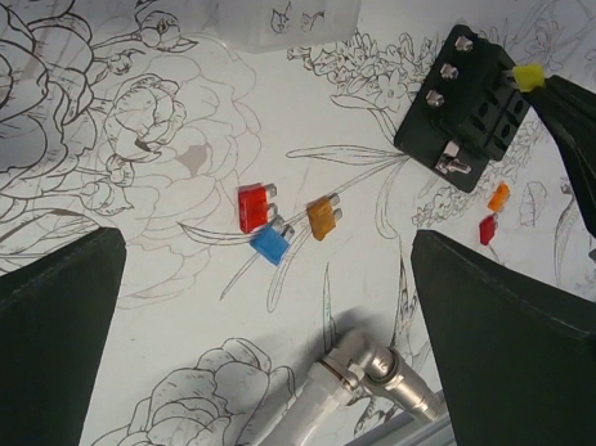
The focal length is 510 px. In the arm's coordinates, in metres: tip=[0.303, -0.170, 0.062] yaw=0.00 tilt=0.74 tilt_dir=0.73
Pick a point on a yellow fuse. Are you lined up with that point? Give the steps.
Yellow fuse: at (323, 214)
Going straight down, the gripper lands at: (170, 175)
Error right in the image ≈ 0.075 m
Error up in the image ≈ -0.038 m
Image right, in the arm's axes = (cos(yaw), sin(yaw)) = (cos(0.00), sin(0.00)) = (1.000, 0.000)
Image up, in the arm's axes = (-sin(yaw), cos(yaw)) = (0.000, 1.000)
Move = error right · image right + error up · image up = 0.075 · (1.000, 0.000) + (-0.038) · (0.000, 1.000) = (0.075, -0.038) m
Goal = tip + move = (0.303, -0.170) + (0.075, -0.038) = (0.378, -0.208) m
Length of the move = √(0.075² + (-0.038)²) = 0.084 m
Lined up (within 0.02 m)? 0.084 ≥ 0.02, so no
